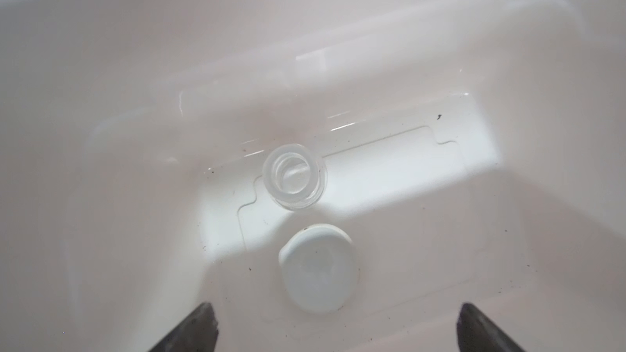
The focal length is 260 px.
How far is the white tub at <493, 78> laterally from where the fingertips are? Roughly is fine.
0.14 m right
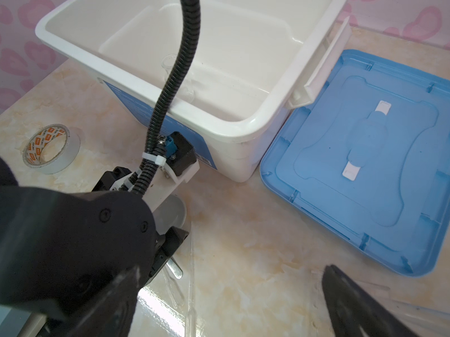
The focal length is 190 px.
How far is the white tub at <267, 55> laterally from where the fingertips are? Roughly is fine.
0.07 m right
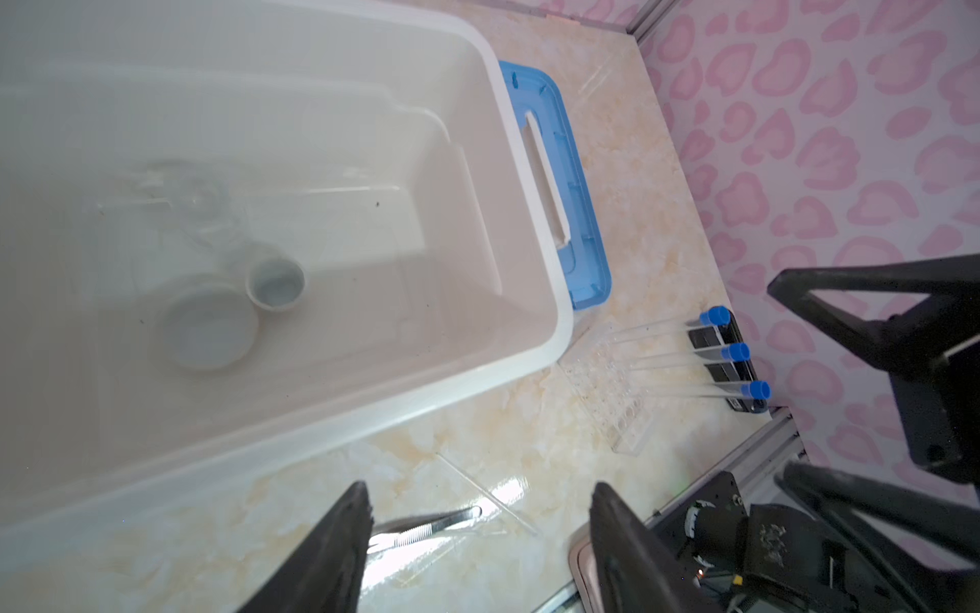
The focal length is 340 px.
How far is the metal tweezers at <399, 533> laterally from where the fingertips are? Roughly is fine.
0.07 m left
